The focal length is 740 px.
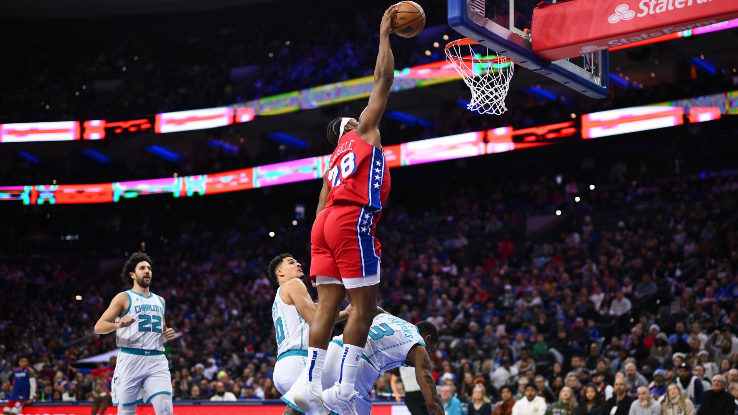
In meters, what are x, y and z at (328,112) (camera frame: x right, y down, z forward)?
(-1.63, -3.78, 29.67)

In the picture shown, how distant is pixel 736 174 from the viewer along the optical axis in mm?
22469

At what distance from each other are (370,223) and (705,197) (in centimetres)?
1886

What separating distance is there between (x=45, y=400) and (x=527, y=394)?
1118 cm

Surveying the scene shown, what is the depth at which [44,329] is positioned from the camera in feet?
85.2

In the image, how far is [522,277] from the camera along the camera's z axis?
777 inches

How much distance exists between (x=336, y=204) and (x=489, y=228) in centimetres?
1995

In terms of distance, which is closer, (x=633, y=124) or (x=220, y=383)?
(x=220, y=383)

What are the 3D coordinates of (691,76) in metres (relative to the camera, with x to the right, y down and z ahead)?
(10.34, -4.21, 23.84)

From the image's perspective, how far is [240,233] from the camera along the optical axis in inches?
1211

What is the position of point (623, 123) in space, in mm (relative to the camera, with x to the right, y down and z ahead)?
(7626, -2527, 22266)

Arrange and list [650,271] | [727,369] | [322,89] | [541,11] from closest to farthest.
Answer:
[541,11]
[727,369]
[650,271]
[322,89]

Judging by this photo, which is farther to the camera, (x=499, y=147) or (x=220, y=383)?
(x=499, y=147)

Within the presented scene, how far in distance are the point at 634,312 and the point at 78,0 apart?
90.1 ft

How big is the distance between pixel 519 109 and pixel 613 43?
1832cm

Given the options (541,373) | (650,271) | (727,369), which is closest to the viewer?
(727,369)

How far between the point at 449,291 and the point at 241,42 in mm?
18103

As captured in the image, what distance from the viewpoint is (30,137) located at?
2936 cm

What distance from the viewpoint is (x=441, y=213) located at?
2733cm

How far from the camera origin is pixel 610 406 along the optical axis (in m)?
11.3

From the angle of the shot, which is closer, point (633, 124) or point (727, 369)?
point (727, 369)

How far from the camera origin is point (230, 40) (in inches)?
1309

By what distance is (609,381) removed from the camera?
1228cm
